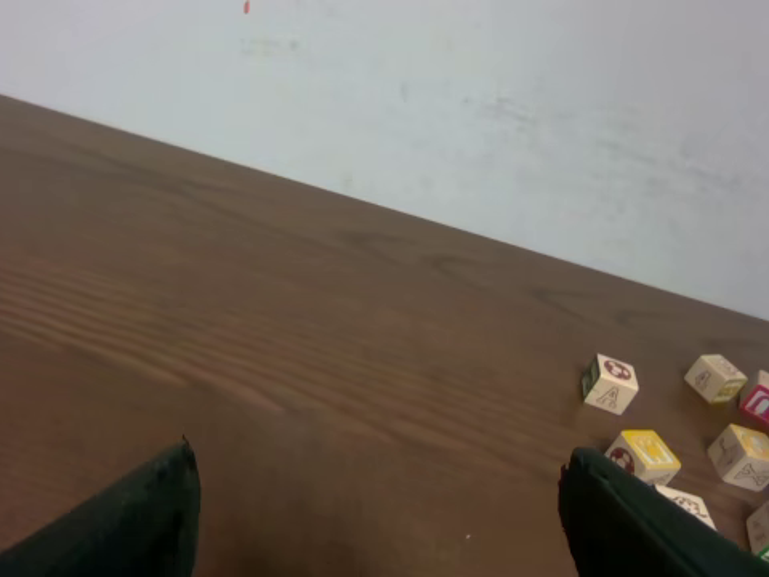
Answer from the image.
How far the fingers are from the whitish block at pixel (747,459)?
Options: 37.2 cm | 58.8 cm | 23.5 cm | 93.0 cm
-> 37.2 cm
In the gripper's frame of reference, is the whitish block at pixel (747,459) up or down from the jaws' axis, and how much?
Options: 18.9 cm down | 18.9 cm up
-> 18.9 cm down
